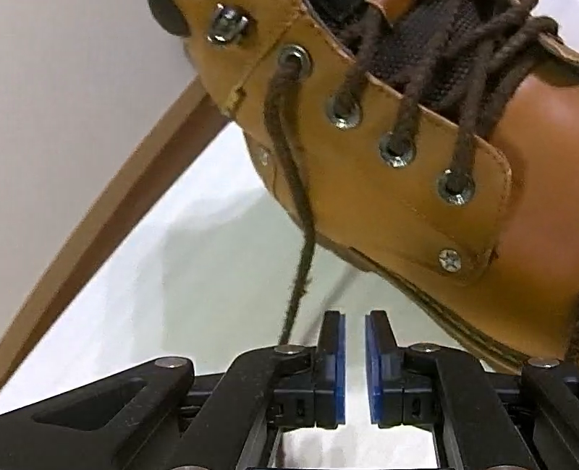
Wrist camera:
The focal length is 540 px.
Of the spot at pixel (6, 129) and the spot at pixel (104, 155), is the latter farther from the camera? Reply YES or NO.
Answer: YES
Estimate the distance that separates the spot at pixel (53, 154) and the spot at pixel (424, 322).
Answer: around 175.0 cm
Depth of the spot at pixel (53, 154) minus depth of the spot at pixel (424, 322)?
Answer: around 148.1 cm
